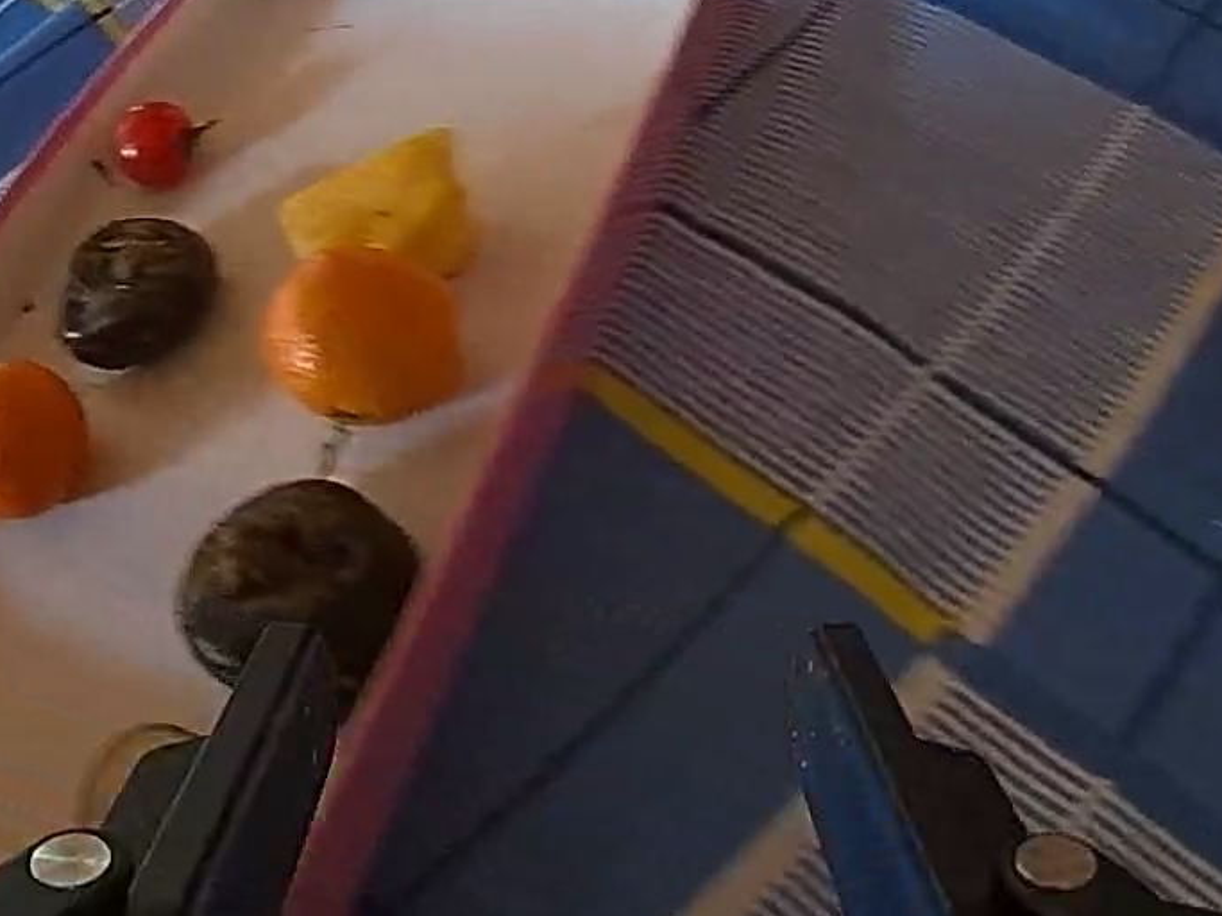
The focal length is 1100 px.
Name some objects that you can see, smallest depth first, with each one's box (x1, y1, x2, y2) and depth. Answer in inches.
- dark brown round object: [177, 478, 420, 698]; 7.7 in
- orange fruit: [259, 247, 465, 424]; 8.5 in
- yellow cheese wedge: [279, 127, 474, 277]; 9.6 in
- dark brown round object: [59, 216, 220, 370]; 10.2 in
- red cherry tomato: [113, 100, 204, 190]; 12.1 in

